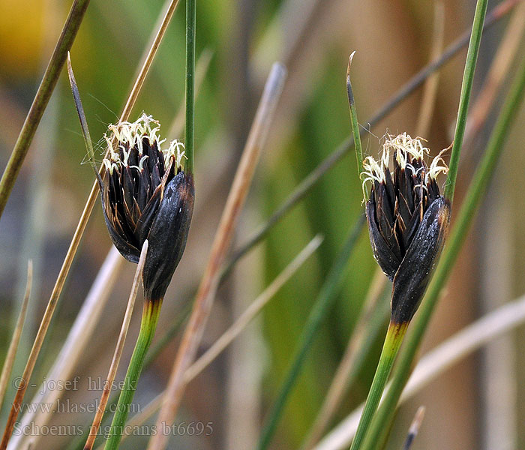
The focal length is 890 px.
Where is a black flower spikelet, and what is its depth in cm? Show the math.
Location: (406, 218)
Endpoints: (405, 133), (408, 320)
Span in the image = √((408 − 405)² + (320 − 133)²) = 187 px
Physical span ≈ 1.5 cm
Depth = focal length × physical span ÷ span in the image = 890 × 1.5 ÷ 187 = 7.1 cm
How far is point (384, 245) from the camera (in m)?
0.071
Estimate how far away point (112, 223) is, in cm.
7.1
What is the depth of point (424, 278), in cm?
7.0
